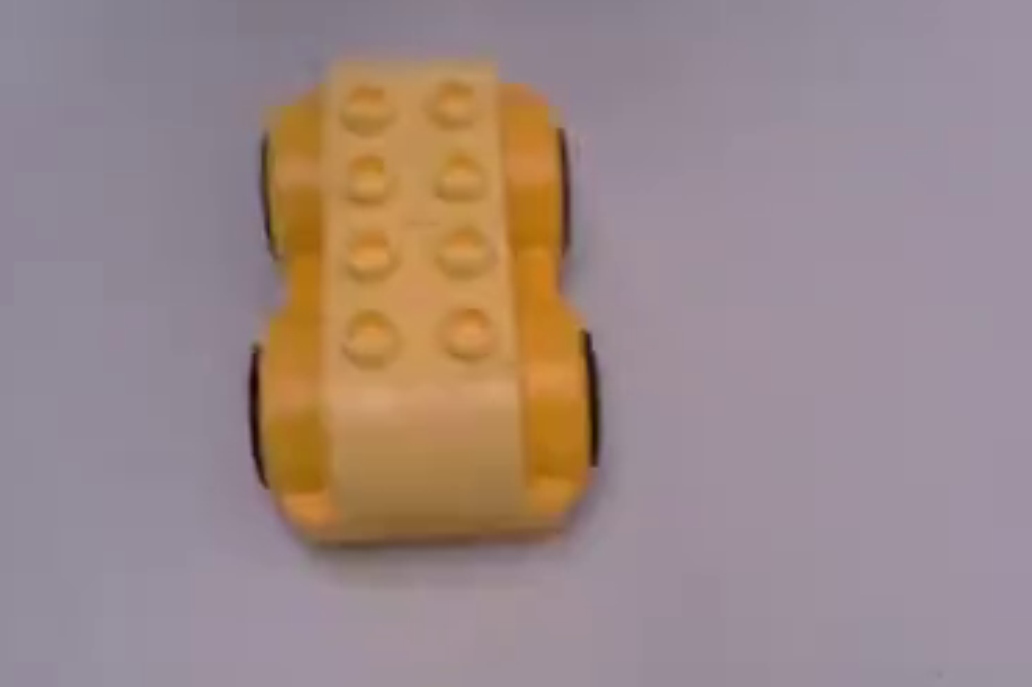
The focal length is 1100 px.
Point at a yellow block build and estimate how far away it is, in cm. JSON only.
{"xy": [421, 365], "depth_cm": 18.0}
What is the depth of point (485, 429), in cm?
18.1
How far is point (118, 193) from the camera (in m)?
0.235
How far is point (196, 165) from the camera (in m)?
0.240
